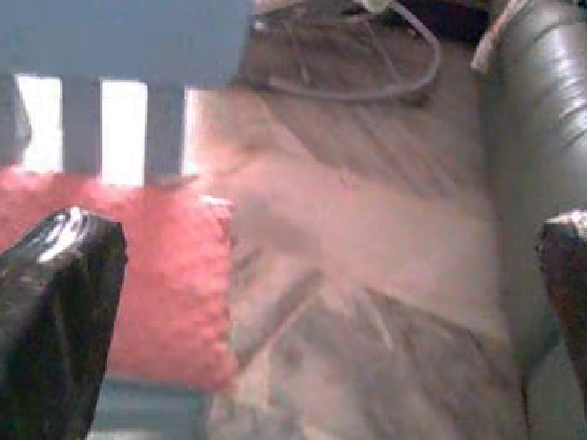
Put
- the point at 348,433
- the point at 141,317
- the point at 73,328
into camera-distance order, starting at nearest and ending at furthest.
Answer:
the point at 73,328
the point at 141,317
the point at 348,433

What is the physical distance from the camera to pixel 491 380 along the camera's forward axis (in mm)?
1015

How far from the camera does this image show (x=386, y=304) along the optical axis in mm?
1096

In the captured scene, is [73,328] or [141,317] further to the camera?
[141,317]

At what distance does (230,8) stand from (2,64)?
0.239m

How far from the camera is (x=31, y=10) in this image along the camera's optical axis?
23.62 inches

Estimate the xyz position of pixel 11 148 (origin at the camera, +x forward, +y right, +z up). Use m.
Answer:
(0.672, -0.307, 0.078)

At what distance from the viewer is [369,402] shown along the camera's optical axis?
951 millimetres

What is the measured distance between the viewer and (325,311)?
3.479ft

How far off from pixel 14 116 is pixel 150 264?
0.754 ft

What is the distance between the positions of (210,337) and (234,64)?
0.942 ft

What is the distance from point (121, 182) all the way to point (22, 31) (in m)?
0.184

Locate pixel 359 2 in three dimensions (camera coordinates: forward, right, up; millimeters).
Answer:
(1433, 154, 510)

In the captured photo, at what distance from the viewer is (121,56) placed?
63.6cm

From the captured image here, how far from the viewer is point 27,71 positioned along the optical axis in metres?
0.631

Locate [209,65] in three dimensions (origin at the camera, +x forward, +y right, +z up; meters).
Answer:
(0.657, -0.090, 0.165)

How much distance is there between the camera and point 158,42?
2.083ft

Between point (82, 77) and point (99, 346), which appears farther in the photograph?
point (82, 77)

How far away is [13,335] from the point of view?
6.5cm

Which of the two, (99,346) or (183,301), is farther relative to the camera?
(183,301)

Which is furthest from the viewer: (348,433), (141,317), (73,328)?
(348,433)

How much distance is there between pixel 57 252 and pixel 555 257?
74 millimetres

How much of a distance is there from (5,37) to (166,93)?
0.549ft
